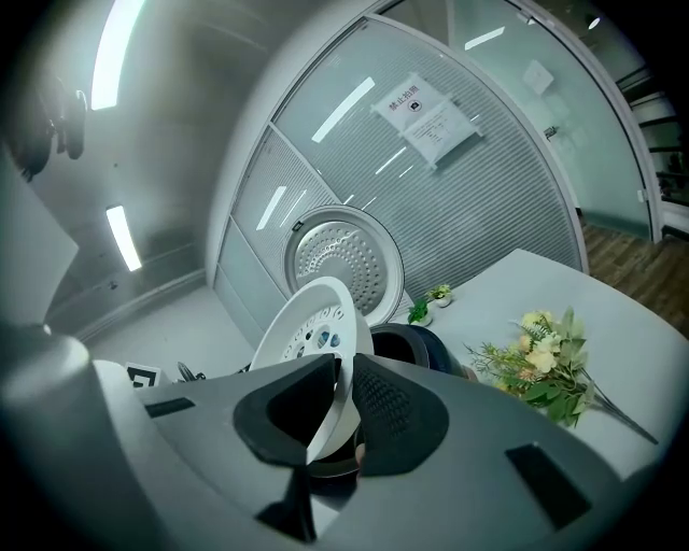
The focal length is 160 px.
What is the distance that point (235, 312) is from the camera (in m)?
2.594

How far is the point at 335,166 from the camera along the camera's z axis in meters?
0.893

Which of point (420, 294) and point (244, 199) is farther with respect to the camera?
point (244, 199)

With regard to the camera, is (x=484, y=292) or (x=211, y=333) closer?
(x=484, y=292)

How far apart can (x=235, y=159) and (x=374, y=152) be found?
142.5cm

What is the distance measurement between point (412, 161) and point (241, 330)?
140.60 inches

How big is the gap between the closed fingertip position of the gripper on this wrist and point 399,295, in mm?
193

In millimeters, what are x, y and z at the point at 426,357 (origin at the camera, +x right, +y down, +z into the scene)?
(89, 88, 149)

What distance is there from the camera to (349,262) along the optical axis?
30.7cm

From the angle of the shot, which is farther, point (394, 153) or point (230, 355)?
point (230, 355)

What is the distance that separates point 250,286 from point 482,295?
7.292 ft

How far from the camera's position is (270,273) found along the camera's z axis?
1.597 m

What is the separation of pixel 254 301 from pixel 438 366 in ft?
7.525

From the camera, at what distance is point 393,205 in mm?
842

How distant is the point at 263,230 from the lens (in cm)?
141.8

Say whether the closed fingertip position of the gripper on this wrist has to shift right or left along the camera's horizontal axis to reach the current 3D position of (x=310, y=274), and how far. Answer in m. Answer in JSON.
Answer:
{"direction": "left", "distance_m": 0.063}

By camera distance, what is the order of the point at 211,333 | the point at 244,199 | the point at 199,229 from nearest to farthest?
the point at 244,199 < the point at 199,229 < the point at 211,333

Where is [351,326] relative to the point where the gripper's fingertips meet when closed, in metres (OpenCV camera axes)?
(0.014, -0.013, 0.014)

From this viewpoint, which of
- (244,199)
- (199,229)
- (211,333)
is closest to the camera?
(244,199)

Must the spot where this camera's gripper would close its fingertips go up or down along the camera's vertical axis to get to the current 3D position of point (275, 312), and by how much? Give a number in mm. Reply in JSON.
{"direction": "down", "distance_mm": 412}

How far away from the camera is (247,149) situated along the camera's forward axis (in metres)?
1.141

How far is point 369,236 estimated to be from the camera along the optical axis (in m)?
0.275

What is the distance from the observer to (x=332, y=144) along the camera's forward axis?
2.777 ft

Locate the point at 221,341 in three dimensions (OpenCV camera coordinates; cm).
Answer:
(-234.7, 130.8, 258.0)

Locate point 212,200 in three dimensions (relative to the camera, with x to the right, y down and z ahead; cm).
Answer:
(-169.4, -95.9, 167.7)

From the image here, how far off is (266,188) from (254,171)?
24.2cm

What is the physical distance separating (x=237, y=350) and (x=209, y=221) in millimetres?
2389
